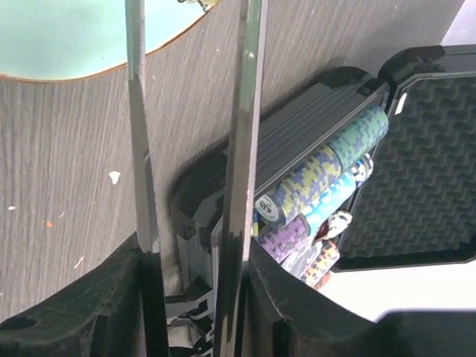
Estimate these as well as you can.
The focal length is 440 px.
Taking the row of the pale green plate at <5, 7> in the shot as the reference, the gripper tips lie below it.
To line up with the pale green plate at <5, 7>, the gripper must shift left.
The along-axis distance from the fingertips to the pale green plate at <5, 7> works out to 6.1 cm.
